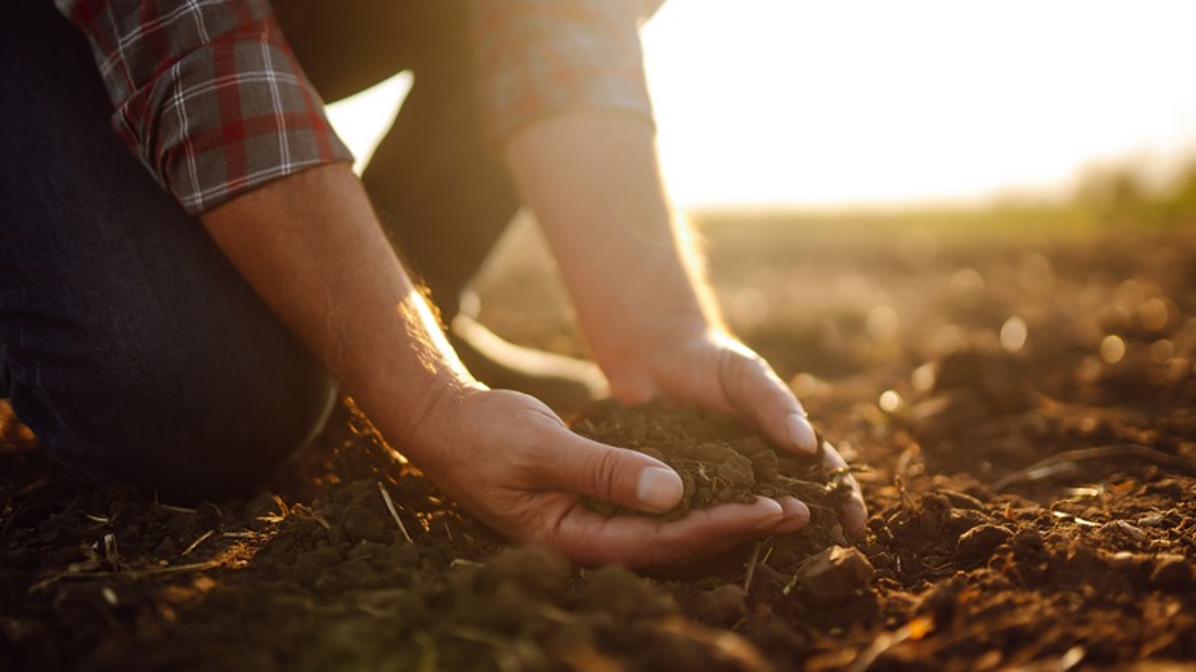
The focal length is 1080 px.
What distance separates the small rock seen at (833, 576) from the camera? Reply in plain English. Around 48.1 centimeters.
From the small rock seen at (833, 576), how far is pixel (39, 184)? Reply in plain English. ~47.0 centimeters
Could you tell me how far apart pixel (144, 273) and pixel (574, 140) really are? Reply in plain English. My estimate is 26.8 centimeters.
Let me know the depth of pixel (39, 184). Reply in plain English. 59.5 centimeters from the camera.
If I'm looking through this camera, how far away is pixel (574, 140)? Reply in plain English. I'd say 68.5 centimeters.
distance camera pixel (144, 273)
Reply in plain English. I'd estimate 59.0 centimeters.
